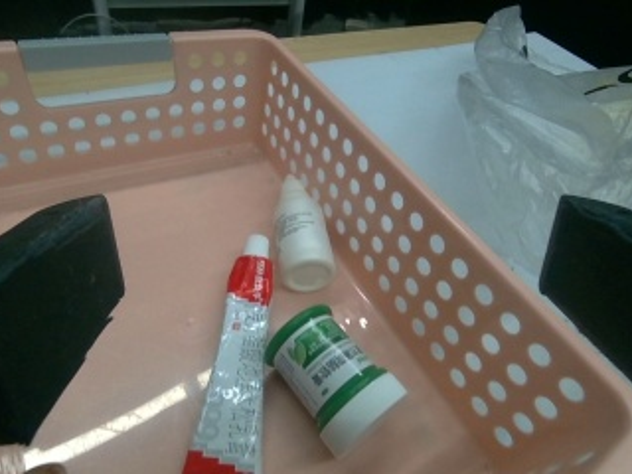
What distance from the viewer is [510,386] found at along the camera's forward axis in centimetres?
17.6

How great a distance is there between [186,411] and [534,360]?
0.15 m

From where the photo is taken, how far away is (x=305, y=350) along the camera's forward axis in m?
0.18

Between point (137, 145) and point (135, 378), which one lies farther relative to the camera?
point (137, 145)

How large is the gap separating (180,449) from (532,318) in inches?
5.95

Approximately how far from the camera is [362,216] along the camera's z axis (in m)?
0.23

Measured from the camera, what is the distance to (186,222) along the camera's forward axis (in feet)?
0.87

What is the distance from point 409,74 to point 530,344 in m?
0.37

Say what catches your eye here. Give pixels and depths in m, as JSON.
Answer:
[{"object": "dropper bottle", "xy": [301, 241], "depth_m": 0.230}, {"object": "green-capped jar", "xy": [336, 382], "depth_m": 0.173}, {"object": "tube", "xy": [234, 386], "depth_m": 0.189}]

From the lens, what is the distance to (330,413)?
0.17 m

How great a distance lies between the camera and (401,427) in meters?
0.20

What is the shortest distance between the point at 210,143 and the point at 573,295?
10.75 inches

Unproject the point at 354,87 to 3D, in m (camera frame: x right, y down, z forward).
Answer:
(0.037, -0.146, 0.421)

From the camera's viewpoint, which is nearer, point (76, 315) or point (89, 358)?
point (76, 315)

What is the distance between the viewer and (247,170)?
1.008 ft

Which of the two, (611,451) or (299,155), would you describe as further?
(299,155)

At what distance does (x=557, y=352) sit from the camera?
6.10 inches

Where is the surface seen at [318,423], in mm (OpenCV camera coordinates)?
(1, 76, 175)
